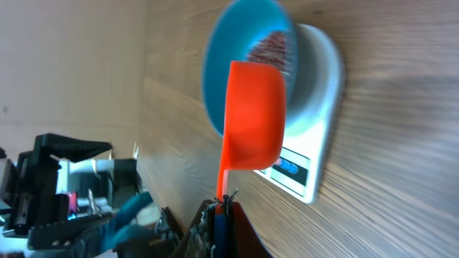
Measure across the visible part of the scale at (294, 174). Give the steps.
Actual size: about 20.4 cm
Edges: (283, 190), (329, 37)
Size in pixels = sqrt((329 - 283)^2 + (190 - 37)^2) = 160 px
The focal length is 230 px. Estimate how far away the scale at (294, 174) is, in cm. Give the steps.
Depth = focal length * actual size / size in pixels = 230 * 20.4 / 160 = 29.3 cm
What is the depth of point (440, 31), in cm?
20.1
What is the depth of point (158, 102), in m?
0.81
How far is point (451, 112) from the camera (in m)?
0.20
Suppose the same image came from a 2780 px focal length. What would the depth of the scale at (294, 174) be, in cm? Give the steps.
Depth = focal length * actual size / size in pixels = 2780 * 20.4 / 160 = 354.4 cm
